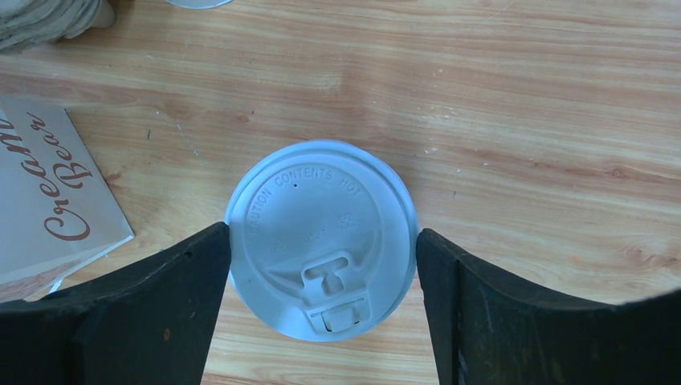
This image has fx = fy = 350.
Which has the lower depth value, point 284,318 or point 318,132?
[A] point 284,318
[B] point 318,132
A
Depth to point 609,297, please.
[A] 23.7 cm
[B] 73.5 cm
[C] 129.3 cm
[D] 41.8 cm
A
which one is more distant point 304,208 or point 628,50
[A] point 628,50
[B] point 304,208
A
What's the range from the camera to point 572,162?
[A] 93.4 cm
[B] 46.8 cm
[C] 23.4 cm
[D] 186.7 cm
C
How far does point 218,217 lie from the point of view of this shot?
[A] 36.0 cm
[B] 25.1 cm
B
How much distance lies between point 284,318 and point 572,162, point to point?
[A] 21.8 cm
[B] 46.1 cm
A
